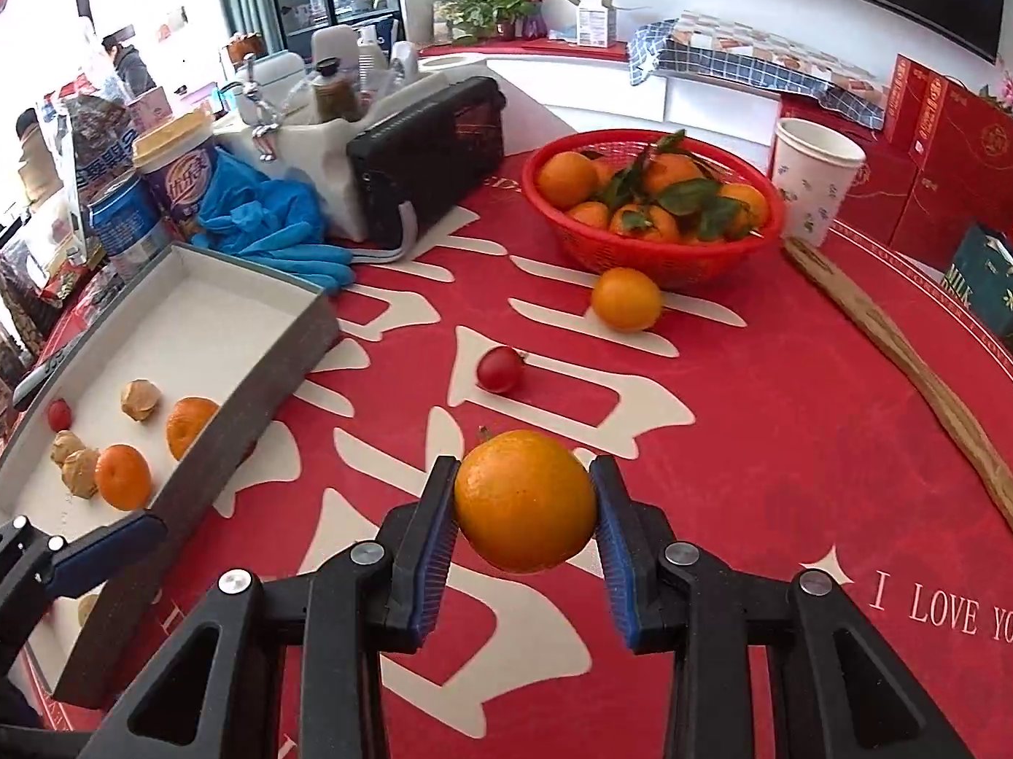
[INFO] required jaw opening for the orange seen at x=524, y=499: 1.3 inches
[INFO] the red tablecloth seen at x=776, y=437 z-depth: 7.4 inches
